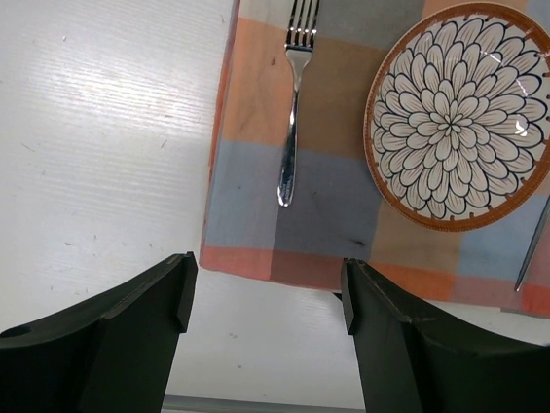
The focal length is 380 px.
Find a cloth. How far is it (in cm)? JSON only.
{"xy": [338, 218], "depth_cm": 38.9}
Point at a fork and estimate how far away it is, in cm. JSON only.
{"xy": [302, 33], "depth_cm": 33.7}
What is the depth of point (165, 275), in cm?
12.4
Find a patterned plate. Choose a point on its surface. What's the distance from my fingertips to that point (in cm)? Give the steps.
Where the fingertips would meet: pixel (265, 265), depth ≈ 14.9 cm
Patterned plate: pixel (468, 107), depth ≈ 37.5 cm
Forward = object depth - fingertip depth = 37.5 - 14.9 = 22.6 cm
Right of the fingertips ≈ 19.1 cm
Down from the fingertips ≈ -13.0 cm
Distance = √(forward² + right² + down²) = √(22.6² + 19.1² + (-13.0)²) = 32.3 cm
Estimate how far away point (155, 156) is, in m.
0.352
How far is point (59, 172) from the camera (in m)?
0.344
